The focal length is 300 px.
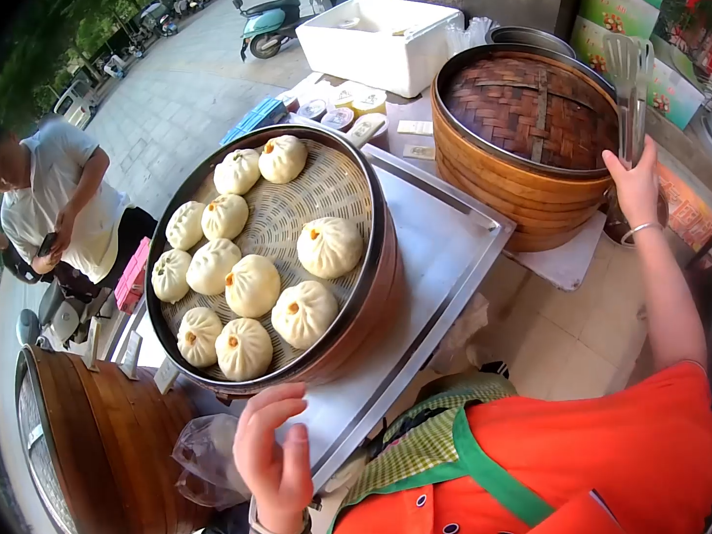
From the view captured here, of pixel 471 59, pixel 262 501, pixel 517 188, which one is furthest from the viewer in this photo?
pixel 471 59

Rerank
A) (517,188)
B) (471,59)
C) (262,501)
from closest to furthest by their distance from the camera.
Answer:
(262,501) → (517,188) → (471,59)

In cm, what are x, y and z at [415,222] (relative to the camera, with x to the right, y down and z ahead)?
(10.9, -8.3, 54.8)

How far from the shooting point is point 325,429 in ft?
1.556

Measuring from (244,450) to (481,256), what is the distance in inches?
18.27

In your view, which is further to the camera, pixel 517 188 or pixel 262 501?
pixel 517 188

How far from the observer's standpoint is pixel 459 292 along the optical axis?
18.66 inches

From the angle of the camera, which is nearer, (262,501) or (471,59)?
(262,501)

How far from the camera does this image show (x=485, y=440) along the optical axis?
0.194 metres

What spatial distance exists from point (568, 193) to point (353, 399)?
50.4 centimetres

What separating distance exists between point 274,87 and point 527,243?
3.021 m

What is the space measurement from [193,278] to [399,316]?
1.147 ft

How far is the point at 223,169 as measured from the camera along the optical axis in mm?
451

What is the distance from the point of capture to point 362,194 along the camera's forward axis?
1.339ft

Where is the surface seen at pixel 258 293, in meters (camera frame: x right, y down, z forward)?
(-0.124, 0.033, 0.366)

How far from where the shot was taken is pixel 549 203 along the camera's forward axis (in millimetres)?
412

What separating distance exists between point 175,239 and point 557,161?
0.643 meters

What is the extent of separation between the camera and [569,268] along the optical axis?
539mm

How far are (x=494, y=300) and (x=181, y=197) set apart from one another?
1292 mm

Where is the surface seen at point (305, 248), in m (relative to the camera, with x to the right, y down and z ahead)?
(-0.062, -0.023, 0.360)

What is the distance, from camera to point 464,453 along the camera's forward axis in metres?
0.197

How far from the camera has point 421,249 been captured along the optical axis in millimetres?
532
